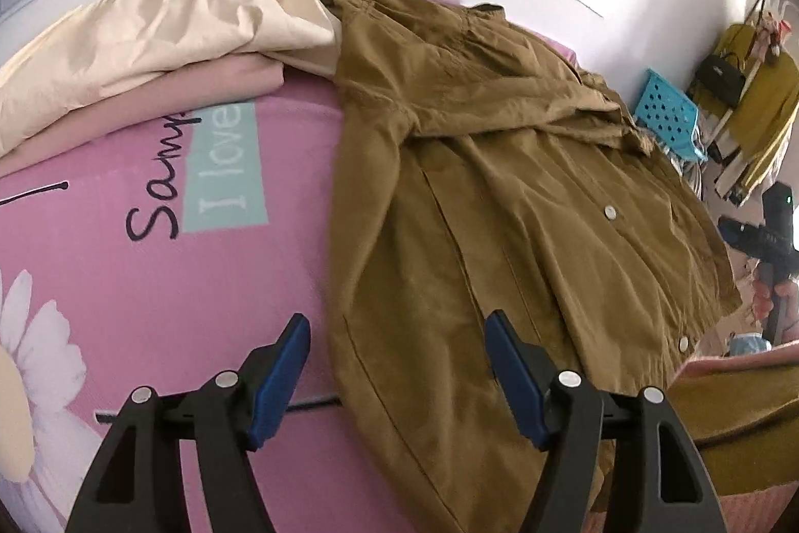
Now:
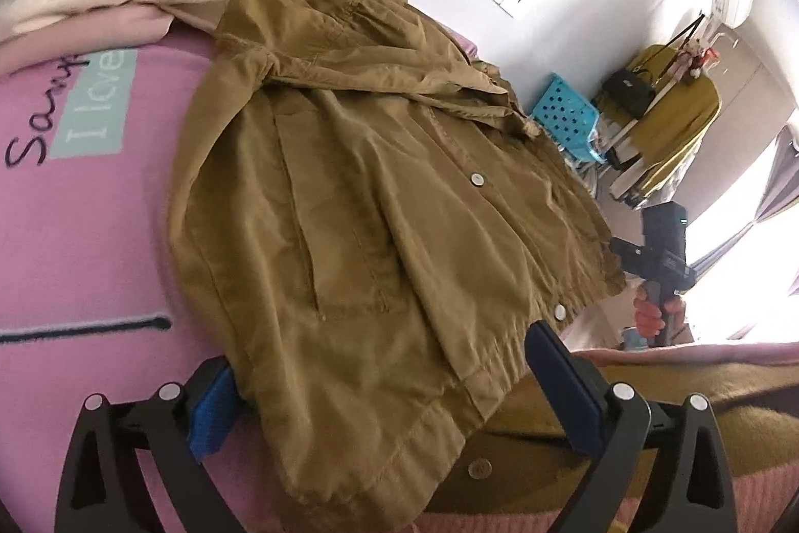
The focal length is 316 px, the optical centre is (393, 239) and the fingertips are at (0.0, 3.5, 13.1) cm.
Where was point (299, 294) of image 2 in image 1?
[479, 370]
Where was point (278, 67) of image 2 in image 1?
[419, 124]
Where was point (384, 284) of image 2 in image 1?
[550, 346]
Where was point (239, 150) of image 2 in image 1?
[398, 226]
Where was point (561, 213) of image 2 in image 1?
[682, 236]
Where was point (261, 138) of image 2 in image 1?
[418, 204]
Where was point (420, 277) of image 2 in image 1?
[580, 337]
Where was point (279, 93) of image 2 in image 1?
[422, 145]
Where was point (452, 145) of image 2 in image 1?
[583, 176]
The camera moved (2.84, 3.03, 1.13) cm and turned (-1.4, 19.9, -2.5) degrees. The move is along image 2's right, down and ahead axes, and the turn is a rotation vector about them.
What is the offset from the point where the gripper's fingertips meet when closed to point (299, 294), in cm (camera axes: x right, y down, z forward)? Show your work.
Same point in image 1: (479, 370)
Lens distortion: too large to triangulate
Estimated depth ≈ 12.6 cm
Right of the camera ≈ -3.9 cm
Down from the camera ≈ 2.3 cm
From the fingertips = (right, down, depth) - fingertips = (-3.9, 2.3, 12.6) - (0.0, 3.5, 13.1) = (-3.9, -1.2, -0.5) cm
Would closing now pinch that exact spot? maybe
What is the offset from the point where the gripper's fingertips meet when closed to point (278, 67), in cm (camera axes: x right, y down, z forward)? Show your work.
Same point in image 1: (419, 124)
Lens distortion: too large to triangulate
Estimated depth ≈ 17.6 cm
Right of the camera ≈ -7.6 cm
Down from the camera ≈ -11.3 cm
From the fingertips = (right, down, depth) - fingertips = (-7.6, -11.3, 17.6) - (0.0, 3.5, 13.1) = (-7.6, -14.8, 4.5) cm
Would closing now pinch that exact spot? no
